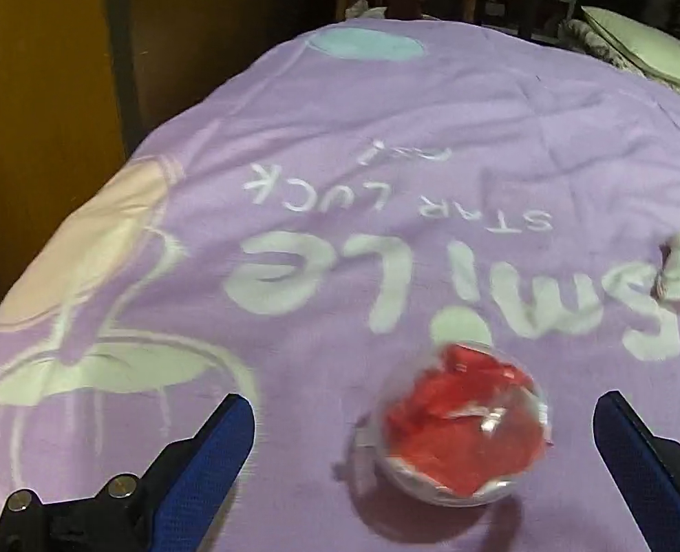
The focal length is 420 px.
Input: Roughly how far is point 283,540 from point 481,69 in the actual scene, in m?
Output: Approx. 0.500 metres.
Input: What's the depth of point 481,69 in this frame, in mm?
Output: Approx. 444 millimetres.
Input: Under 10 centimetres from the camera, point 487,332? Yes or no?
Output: No.
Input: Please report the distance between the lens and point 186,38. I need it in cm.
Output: Approx. 38.6 centimetres.
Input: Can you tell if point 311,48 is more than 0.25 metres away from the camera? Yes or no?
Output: Yes.
